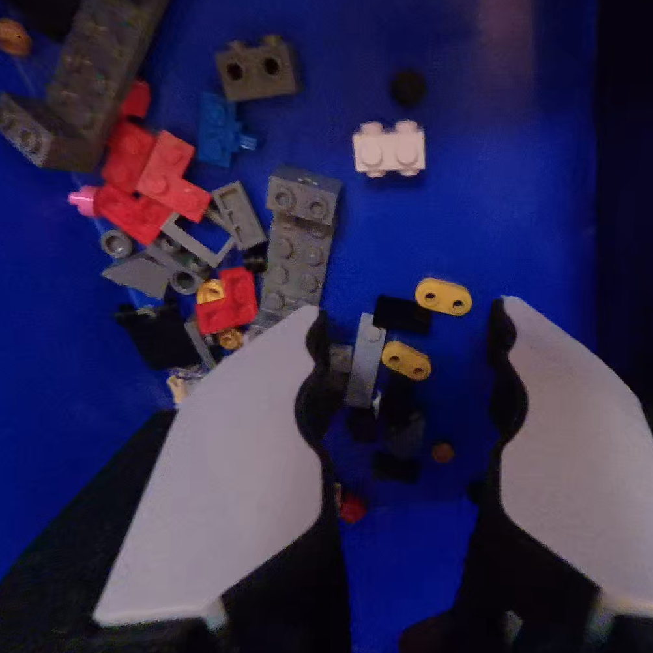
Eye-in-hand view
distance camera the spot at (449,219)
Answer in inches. It's about 5.4 inches away.
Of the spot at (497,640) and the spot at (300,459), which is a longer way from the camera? The spot at (497,640) is the more distant one.
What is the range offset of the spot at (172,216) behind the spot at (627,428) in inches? by 2.6 inches
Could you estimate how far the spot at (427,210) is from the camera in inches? The camera is 5.4 inches from the spot at (427,210).
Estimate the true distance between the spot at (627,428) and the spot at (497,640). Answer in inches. Estimated: 2.3 inches.
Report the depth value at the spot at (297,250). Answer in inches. It's roughly 5.8 inches from the lens.
